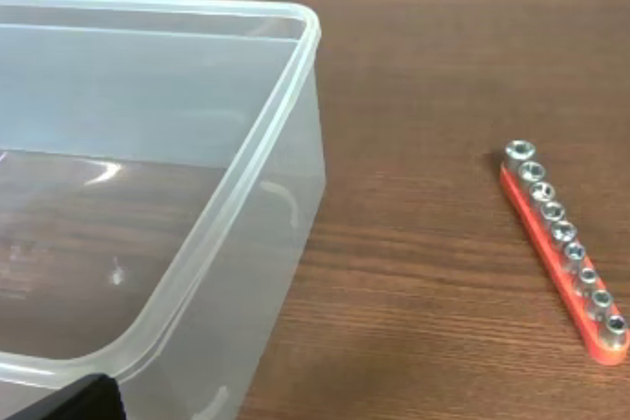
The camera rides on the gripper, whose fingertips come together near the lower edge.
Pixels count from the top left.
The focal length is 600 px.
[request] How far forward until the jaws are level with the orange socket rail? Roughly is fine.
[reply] 12 centimeters
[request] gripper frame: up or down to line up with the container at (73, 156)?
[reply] down
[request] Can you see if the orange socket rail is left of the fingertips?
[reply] no
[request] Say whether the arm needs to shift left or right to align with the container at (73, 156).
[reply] left
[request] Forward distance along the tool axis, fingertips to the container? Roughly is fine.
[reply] 27 centimeters
